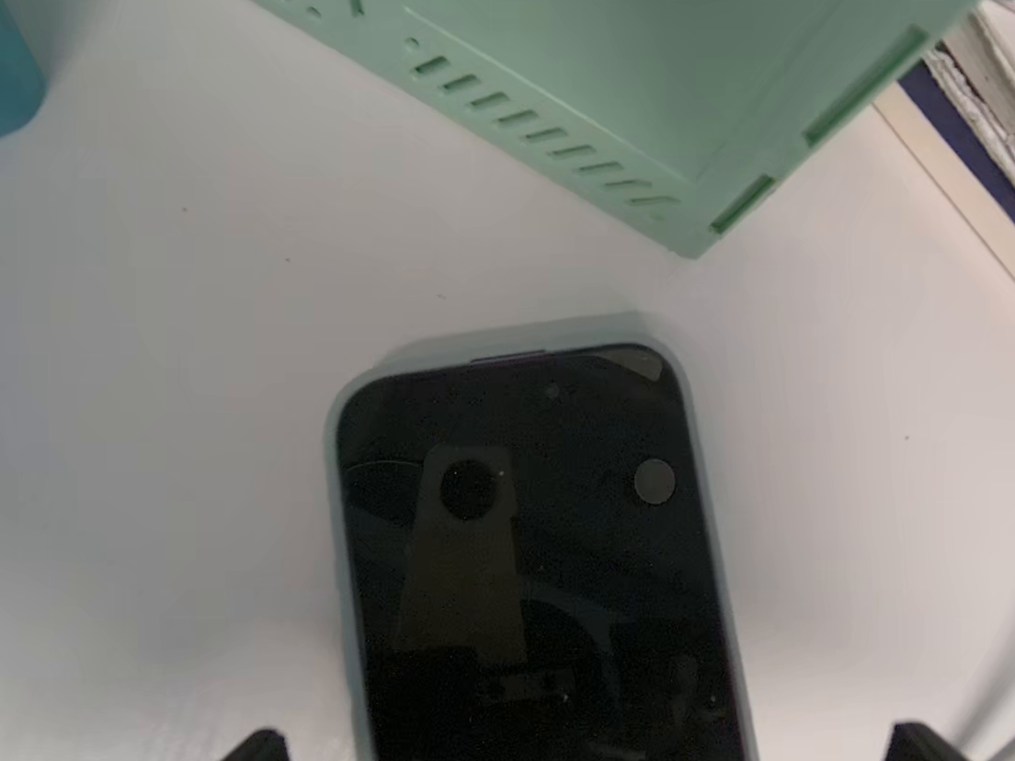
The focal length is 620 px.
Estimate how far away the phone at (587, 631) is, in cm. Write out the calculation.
True size ≈ 7.4 cm
Edge pixels: (353, 660), (727, 615)
Apparent size = √((727 − 353)² + (660 − 615)²) = 377 px
Distance = focal length × true size ÷ apparent size = 620 × 7.4 ÷ 377 = 12.2 cm
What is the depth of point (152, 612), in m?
0.115
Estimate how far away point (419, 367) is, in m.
0.131
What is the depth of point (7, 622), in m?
0.111
